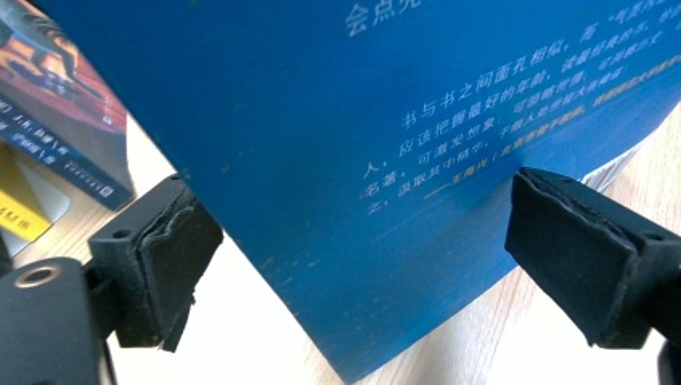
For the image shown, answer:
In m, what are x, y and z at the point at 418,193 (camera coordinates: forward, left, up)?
(0.078, -0.017, 0.000)

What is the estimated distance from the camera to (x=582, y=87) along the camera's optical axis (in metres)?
0.086

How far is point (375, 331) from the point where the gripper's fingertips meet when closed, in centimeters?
4.4

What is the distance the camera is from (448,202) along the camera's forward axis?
3.44 inches

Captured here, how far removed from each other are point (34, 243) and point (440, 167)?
0.236 meters

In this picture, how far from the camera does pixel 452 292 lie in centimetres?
12.9

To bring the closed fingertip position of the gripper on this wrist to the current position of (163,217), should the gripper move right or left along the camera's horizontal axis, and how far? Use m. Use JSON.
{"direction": "left", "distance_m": 0.044}

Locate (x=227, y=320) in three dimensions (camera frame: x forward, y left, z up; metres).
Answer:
(0.158, 0.051, -0.058)

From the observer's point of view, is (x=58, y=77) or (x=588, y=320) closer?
(x=588, y=320)

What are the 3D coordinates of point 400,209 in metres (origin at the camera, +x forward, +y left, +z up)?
(0.078, -0.013, -0.004)

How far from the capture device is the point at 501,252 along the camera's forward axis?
132 millimetres

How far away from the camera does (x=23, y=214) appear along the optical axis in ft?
0.620

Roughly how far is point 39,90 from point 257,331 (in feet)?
0.594

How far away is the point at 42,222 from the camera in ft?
0.650

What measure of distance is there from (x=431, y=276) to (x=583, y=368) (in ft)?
0.250

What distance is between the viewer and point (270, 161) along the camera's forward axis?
0.175 ft

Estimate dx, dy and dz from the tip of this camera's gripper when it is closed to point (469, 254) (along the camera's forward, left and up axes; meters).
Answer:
(0.003, -0.033, -0.018)

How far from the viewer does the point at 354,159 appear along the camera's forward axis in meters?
0.062

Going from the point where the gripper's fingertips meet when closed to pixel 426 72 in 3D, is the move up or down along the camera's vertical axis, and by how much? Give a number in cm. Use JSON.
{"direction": "up", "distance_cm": 2.2}

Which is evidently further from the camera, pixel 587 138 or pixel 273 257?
pixel 587 138

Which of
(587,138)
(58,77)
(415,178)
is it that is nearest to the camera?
(415,178)

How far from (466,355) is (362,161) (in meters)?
0.112

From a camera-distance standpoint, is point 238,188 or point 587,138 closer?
point 238,188

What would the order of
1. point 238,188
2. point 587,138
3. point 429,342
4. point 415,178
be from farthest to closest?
point 429,342 > point 587,138 > point 415,178 > point 238,188

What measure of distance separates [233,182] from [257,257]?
1.9 cm

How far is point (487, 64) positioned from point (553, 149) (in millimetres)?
52

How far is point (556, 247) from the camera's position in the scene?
7.2 centimetres
